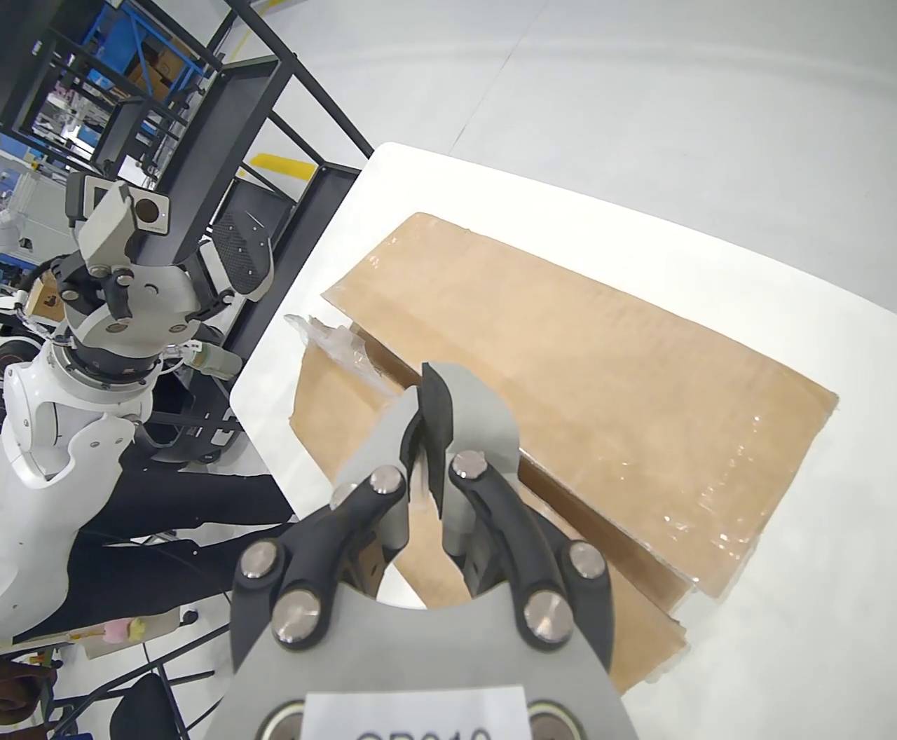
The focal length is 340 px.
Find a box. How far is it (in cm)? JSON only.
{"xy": [661, 435], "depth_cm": 16.9}
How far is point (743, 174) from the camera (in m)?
0.801
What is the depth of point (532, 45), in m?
1.224
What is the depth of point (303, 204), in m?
1.032
